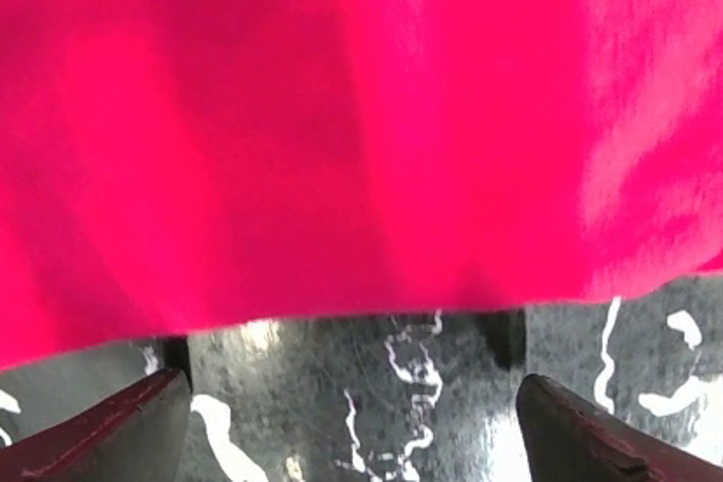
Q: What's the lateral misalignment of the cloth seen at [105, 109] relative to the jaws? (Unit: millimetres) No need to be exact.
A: left 39
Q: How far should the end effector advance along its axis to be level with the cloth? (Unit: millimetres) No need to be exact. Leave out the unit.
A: 13
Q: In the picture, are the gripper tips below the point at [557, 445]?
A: no
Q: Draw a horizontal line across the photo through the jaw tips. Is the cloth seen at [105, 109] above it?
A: yes
